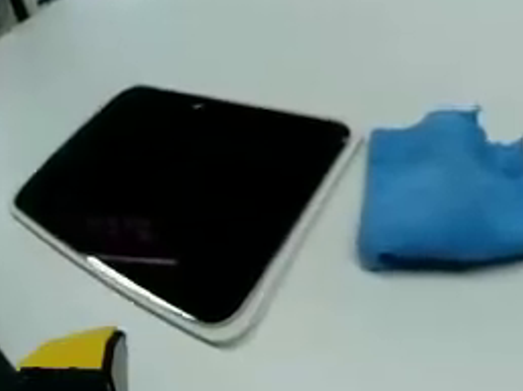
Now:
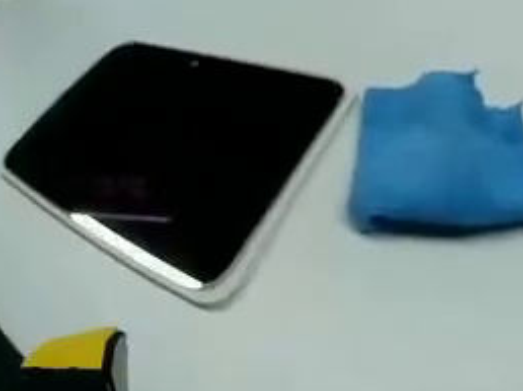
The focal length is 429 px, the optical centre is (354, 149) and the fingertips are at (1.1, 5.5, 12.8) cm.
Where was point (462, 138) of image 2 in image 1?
[466, 174]
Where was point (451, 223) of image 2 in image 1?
[456, 258]
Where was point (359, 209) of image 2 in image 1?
[368, 247]
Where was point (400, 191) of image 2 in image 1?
[407, 228]
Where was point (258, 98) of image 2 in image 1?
[265, 140]
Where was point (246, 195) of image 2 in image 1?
[255, 236]
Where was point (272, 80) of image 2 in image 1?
[277, 122]
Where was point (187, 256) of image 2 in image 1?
[196, 298]
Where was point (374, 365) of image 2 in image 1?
out of view
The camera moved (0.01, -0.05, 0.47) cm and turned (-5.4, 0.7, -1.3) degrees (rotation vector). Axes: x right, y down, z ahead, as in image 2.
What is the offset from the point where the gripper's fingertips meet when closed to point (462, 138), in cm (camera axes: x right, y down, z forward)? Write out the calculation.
Match in image 1: (466, 174)
Lens distortion: small
Without the rotation = (466, 174) rotated by (5.4, -0.7, 1.3) degrees = (460, 136)
Disparity in x = 460 - 462 = -2 px, too small to triangulate
Estimated depth ≈ 21.3 cm
Right of the camera = (x - centre x) * depth / focal length = (462 - 354) * 21.3 / 429 = 5.4 cm
Down from the camera = (y - centre y) * depth / focal length = (138 - 149) * 21.3 / 429 = -0.5 cm
From the fingertips = (right, down, depth) - fingertips = (5.4, -0.5, 21.3) - (1.1, 5.5, 12.8) = (4.3, -6.0, 8.5) cm
Between the fingers? no
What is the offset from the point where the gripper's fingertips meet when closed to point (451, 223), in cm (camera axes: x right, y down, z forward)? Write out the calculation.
Match in image 1: (456, 258)
Lens distortion: small
Without the rotation = (456, 258) rotated by (5.4, -0.7, 1.3) degrees = (447, 218)
Disparity in y = 218 - 223 = -5 px, too small to triangulate
Estimated depth ≈ 19.2 cm
Right of the camera ≈ 4.5 cm
Down from the camera ≈ 3.4 cm
From the fingertips = (right, down, depth) - fingertips = (4.5, 3.4, 19.2) - (1.1, 5.5, 12.8) = (3.4, -2.1, 6.4) cm
Between the fingers? no
